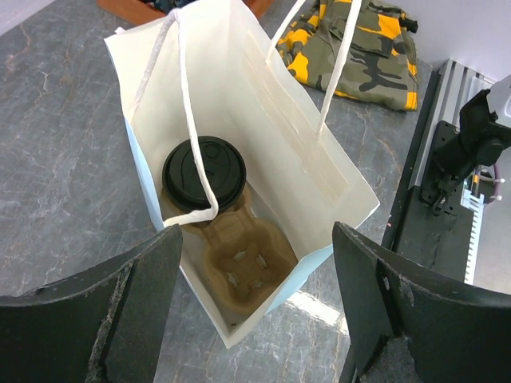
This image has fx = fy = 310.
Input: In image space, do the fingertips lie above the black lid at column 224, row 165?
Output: No.
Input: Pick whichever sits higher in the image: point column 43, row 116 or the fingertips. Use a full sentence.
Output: In the image, point column 43, row 116 appears higher than the fingertips.
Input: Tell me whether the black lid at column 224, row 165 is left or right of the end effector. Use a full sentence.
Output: Relative to my fingers, the black lid at column 224, row 165 is on my left.
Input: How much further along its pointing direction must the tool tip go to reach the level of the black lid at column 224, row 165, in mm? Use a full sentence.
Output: The approach-axis offset between the TCP and the black lid at column 224, row 165 is 155 mm.
